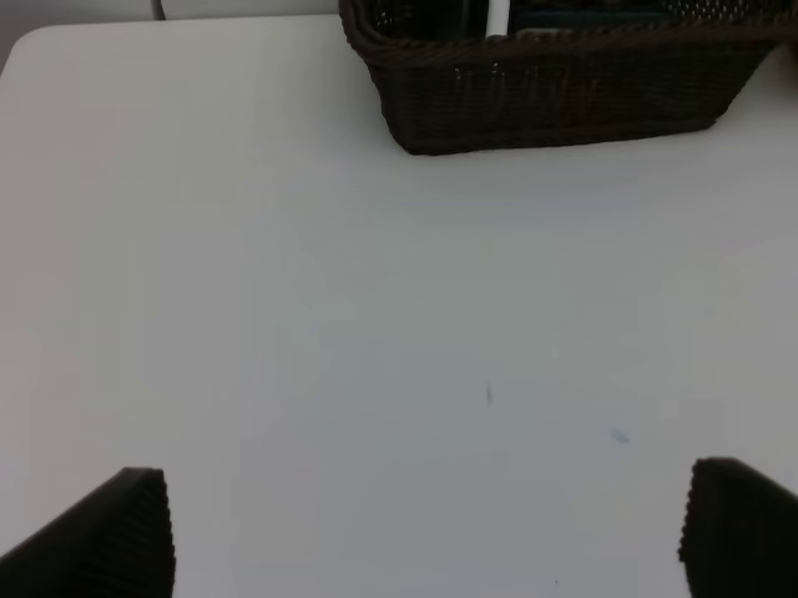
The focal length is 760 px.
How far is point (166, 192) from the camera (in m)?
0.510
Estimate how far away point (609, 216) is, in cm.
49.4
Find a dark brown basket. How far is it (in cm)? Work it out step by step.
Position in the image: (561, 87)
Opposite edges: (372, 77), (748, 77)
Apparent size = 748 - 372 = 376 px
Physical size ≈ 24.2 cm
Distance = focal length · physical size / apparent size = 760 · 24.2 / 376 = 48.9 cm
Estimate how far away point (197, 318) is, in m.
0.452
